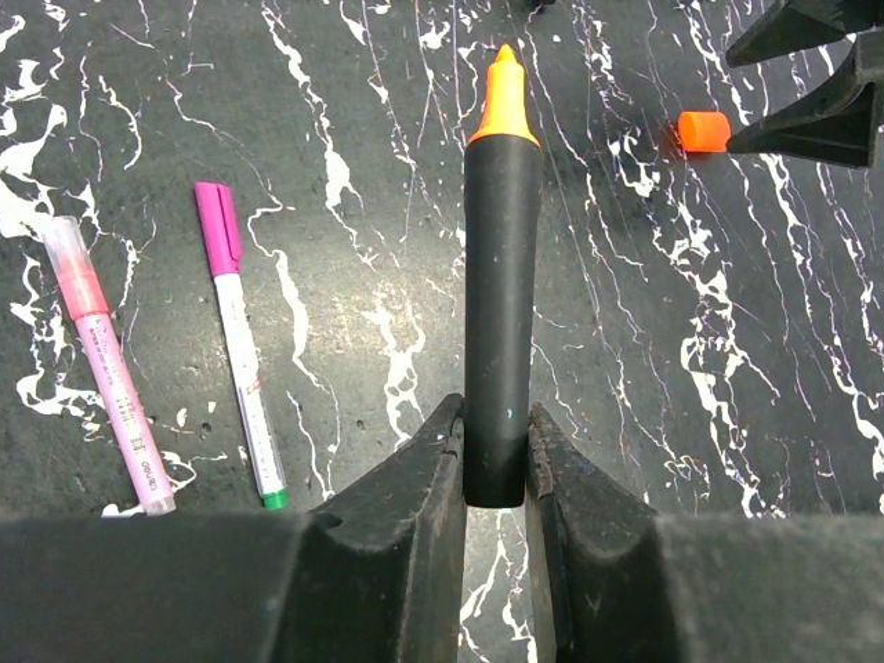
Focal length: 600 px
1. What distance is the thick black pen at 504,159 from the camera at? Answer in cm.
Roughly 11.6 cm from the viewpoint.
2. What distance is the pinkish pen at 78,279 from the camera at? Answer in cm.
Roughly 22.3 cm from the viewpoint.
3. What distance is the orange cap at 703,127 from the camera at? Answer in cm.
Roughly 38.9 cm from the viewpoint.
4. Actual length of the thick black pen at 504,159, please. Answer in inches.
close to 3.9 in
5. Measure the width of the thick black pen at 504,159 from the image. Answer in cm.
Looks like 1.4 cm.
